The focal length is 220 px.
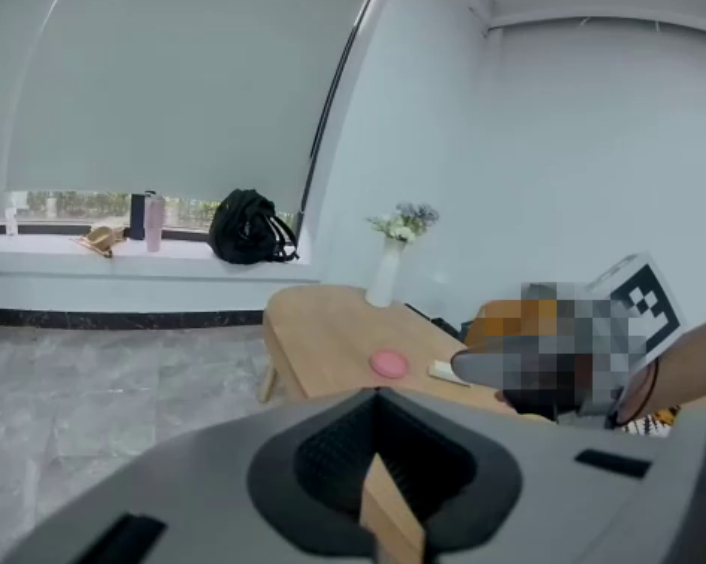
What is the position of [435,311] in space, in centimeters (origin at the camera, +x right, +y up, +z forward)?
(64.3, -23.2, 169.3)

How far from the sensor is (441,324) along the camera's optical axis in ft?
5.511

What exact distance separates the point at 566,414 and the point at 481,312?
79.8cm

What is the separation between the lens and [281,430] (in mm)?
64

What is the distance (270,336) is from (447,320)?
1.459 m

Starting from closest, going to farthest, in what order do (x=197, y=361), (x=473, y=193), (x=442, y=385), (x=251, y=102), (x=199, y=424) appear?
(x=442, y=385) → (x=199, y=424) → (x=197, y=361) → (x=251, y=102) → (x=473, y=193)

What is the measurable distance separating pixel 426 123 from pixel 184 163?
1.423m

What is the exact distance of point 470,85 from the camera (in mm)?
1266

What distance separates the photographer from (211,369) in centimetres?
84.4

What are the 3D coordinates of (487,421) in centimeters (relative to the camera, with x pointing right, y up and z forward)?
(4.6, -4.9, 6.3)

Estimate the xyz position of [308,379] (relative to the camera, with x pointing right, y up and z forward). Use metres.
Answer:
(-0.081, -0.173, 0.380)

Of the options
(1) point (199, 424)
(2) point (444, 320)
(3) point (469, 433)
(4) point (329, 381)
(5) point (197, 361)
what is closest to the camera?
(3) point (469, 433)

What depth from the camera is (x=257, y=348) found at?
1052mm

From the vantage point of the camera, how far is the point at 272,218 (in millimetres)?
1069

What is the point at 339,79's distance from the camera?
3.533 feet

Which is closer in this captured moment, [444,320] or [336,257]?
[336,257]

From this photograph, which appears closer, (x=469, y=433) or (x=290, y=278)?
(x=469, y=433)

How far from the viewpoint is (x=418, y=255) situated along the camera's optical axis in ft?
5.557

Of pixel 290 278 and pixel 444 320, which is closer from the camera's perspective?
pixel 290 278

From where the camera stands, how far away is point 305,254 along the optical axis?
1.318 metres

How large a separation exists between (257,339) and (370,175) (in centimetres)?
109.3

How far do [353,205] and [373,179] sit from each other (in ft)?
0.659

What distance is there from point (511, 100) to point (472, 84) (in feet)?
1.146
